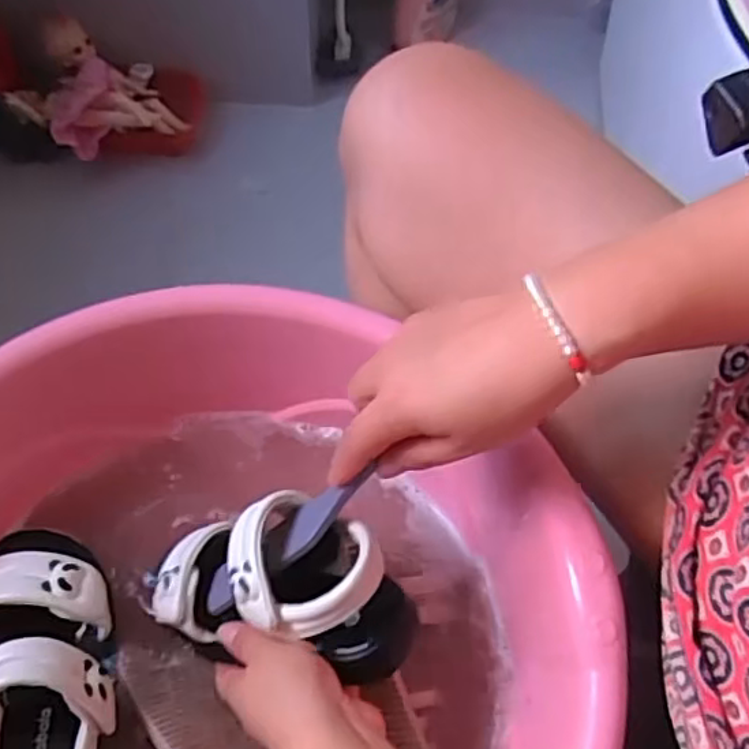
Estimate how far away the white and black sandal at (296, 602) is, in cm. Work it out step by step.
Edges: (148, 610), (416, 610)
Real span ≈ 17.1 cm
Span in the image = 416 - 148 = 268 px
Focal length ≈ 770 px
Depth = focal length * real span / span in the image = 770 * 17.1 / 268 = 49.1 cm
